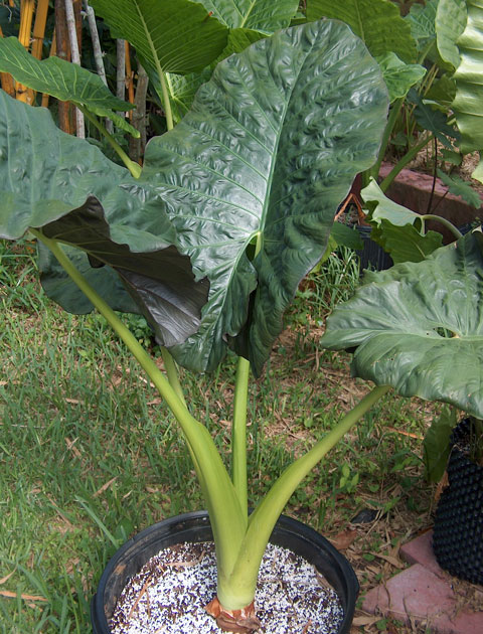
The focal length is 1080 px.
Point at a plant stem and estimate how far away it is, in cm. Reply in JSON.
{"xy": [190, 427], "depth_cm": 125.5}
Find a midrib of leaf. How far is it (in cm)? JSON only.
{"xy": [275, 151], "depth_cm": 134.5}
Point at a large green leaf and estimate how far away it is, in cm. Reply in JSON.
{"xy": [266, 175], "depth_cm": 135.1}
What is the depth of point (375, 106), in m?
1.256
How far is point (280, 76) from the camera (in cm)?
133.3
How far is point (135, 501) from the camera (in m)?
1.630
